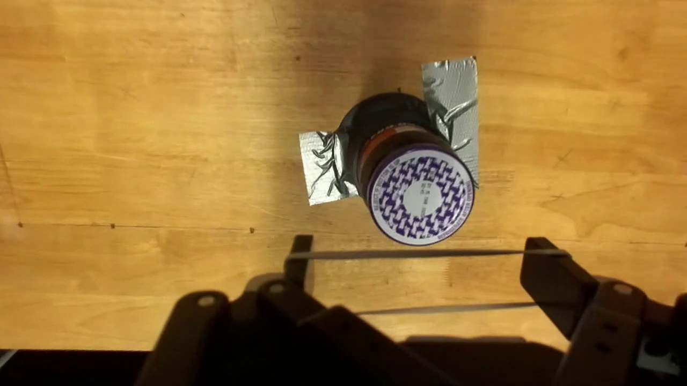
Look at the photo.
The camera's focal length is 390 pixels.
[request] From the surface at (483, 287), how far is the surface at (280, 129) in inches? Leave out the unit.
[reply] 10.6
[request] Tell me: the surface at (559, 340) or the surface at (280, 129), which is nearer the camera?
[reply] surface at (280, 129)
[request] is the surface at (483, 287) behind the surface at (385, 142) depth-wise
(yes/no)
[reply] Yes
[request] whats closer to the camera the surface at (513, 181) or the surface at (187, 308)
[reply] surface at (187, 308)
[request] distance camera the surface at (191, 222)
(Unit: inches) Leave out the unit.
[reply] 15.2
